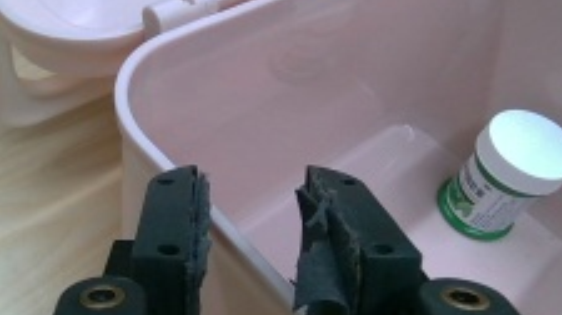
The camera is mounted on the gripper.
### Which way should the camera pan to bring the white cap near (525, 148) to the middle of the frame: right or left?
Right.

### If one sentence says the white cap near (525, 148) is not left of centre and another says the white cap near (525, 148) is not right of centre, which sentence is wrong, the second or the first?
The second.

